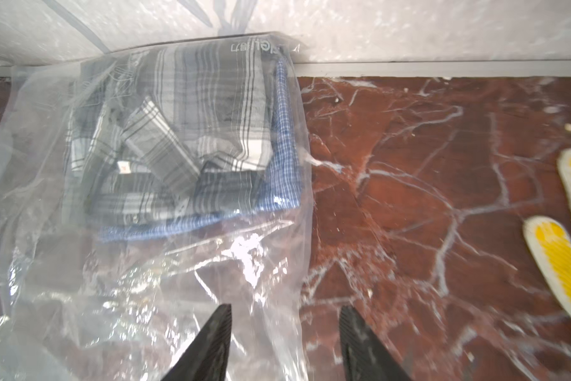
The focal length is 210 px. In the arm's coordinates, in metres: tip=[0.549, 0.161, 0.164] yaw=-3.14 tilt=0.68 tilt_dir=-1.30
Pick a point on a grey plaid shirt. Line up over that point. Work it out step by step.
Grey plaid shirt: at (168, 139)
Going straight down, the gripper lands at: (314, 264)
Error right in the image ≈ -0.174 m
Error up in the image ≈ 0.139 m
Image right, in the arm's axes = (cos(yaw), sin(yaw)) = (cos(-3.14), sin(-3.14)) = (-1.000, -0.002)
Image up, in the arm's axes = (-sin(yaw), cos(yaw)) = (0.002, -1.000)
Move = error right · image right + error up · image up = -0.174 · (-1.000, -0.002) + 0.139 · (0.002, -1.000) = (0.174, -0.139) m
Target = tip + move = (0.549, 0.161) + (0.174, -0.139) = (0.723, 0.022) m
Distance to move = √(0.174² + (-0.139)²) = 0.223 m
Lined up before the move (within 0.02 m)? 0.223 ≥ 0.02, so no
